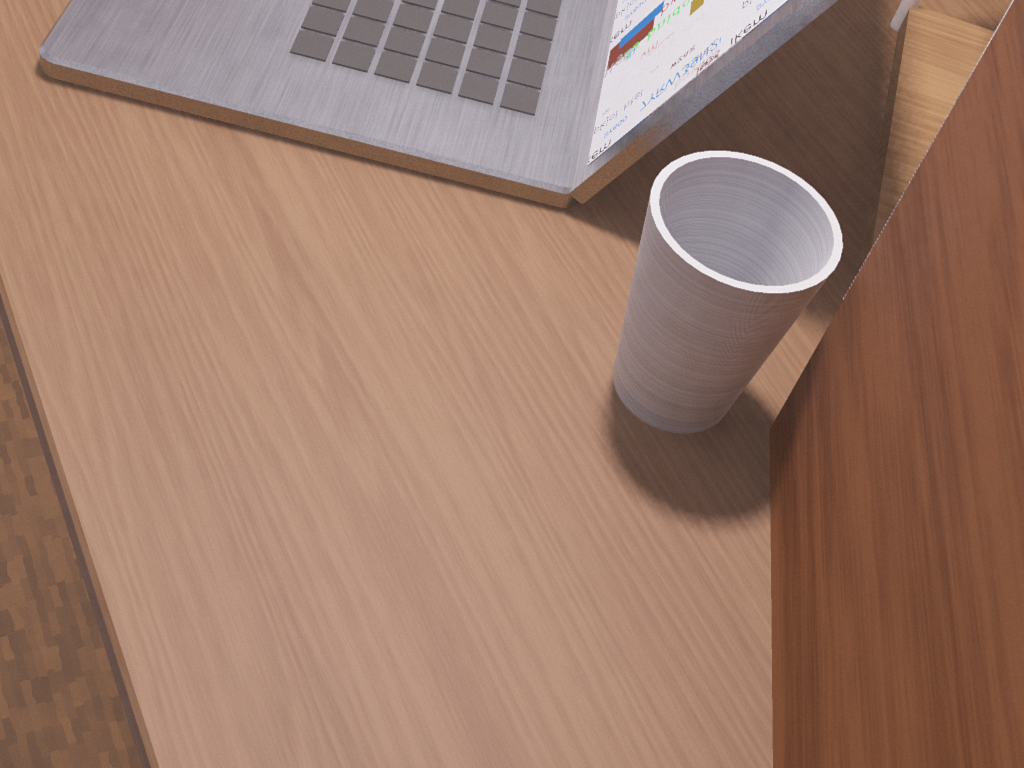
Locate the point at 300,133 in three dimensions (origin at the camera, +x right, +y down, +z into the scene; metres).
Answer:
(-0.089, -0.106, 0.558)

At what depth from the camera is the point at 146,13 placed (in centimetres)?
57.9

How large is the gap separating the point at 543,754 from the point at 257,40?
13.34 inches

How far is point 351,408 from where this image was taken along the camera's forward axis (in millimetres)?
481

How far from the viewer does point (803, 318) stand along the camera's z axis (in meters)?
0.56

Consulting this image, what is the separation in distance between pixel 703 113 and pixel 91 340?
1.010 ft

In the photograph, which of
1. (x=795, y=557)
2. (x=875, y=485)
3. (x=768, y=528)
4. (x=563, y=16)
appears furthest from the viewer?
(x=563, y=16)

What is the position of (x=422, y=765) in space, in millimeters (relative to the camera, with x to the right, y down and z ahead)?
(-27, 116, 402)

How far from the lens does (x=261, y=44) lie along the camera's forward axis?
580 millimetres

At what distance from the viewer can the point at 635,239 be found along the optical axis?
56.6cm

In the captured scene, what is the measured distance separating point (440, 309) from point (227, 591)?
148mm

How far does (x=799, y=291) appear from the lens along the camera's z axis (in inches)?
17.00

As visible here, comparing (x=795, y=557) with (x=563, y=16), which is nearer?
(x=795, y=557)

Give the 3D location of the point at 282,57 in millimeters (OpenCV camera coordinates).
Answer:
(-100, -143, 578)

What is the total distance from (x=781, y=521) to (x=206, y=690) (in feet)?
0.68

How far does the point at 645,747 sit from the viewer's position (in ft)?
1.38

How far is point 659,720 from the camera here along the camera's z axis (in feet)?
1.40

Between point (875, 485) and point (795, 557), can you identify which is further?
point (795, 557)

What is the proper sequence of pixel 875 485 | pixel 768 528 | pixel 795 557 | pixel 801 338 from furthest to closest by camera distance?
pixel 801 338, pixel 768 528, pixel 795 557, pixel 875 485

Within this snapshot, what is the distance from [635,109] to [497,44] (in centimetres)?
9.6

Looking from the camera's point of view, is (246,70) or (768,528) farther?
(246,70)

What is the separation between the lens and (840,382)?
0.44 m

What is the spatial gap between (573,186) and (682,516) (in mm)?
158
